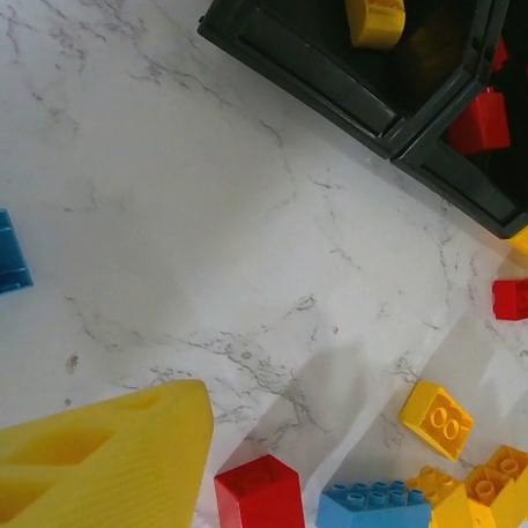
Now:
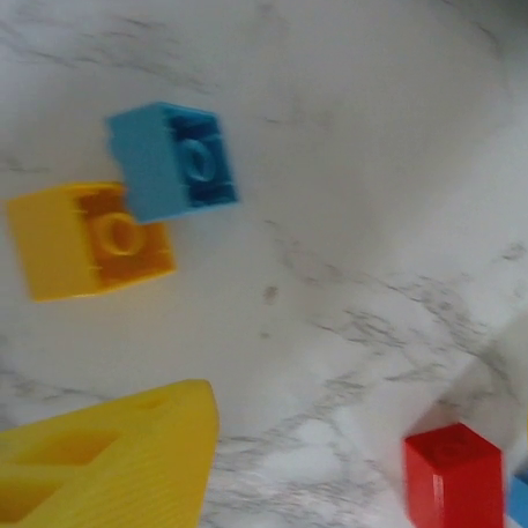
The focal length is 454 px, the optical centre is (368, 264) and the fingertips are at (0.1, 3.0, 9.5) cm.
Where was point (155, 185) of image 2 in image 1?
out of view
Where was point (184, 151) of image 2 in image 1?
out of view
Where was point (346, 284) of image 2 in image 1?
[149, 346]
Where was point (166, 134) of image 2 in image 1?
out of view
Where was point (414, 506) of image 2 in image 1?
out of view
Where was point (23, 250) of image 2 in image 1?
out of view
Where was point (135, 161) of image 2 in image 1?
out of view
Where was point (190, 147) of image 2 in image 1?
out of view
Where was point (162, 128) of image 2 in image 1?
out of view
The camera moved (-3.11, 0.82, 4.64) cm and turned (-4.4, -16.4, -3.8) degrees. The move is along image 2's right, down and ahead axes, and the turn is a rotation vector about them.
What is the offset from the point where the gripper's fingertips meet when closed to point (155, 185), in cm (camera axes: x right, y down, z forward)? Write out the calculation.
In image 1: out of view, so can't triangulate
Depth by eye ≈ 13.1 cm
Right of the camera = (x - centre x) × depth / focal length = (155 - 368) × 13.1 / 454 = -6.1 cm
Down from the camera = (y - centre y) × depth / focal length = (185 - 264) × 13.1 / 454 = -2.3 cm
From the fingertips = (right, down, depth) - fingertips = (-6.1, -2.3, 13.1) - (0.1, 3.0, 9.5) = (-6.2, -5.3, 3.6) cm
Between the fingers? no
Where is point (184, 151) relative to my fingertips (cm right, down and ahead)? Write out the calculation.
In image 1: out of view, so can't triangulate
Depth by eye ≈ 13.8 cm
Right of the camera = (x - centre x) × depth / focal length = (184 - 368) × 13.8 / 454 = -5.6 cm
Down from the camera = (y - centre y) × depth / focal length = (151 - 264) × 13.8 / 454 = -3.4 cm
From the fingertips = (right, down, depth) - fingertips = (-5.6, -3.4, 13.8) - (0.1, 3.0, 9.5) = (-5.7, -6.4, 4.3) cm
Between the fingers? no
